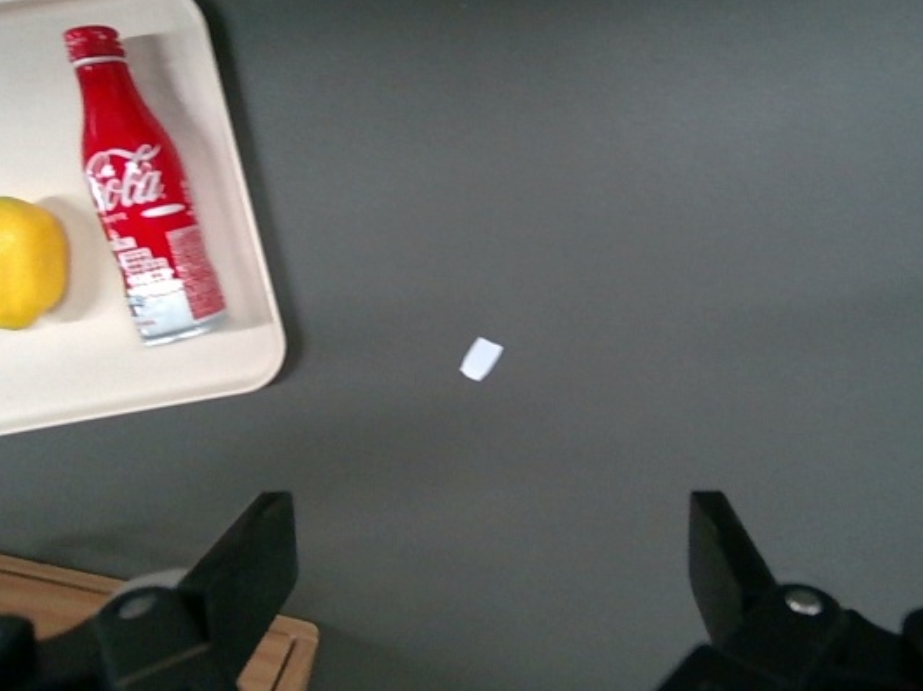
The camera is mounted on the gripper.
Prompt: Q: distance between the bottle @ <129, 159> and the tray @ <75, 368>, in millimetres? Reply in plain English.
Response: The tray @ <75, 368> lies at a distance from the bottle @ <129, 159> of about 166 mm.

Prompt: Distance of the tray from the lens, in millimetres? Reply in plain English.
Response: The tray sits 450 mm from the camera.

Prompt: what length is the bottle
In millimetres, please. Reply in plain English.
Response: The real-world length of the bottle comes to approximately 187 mm.

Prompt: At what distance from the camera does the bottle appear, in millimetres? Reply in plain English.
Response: In this image, the depth of the bottle is roughly 381 mm.

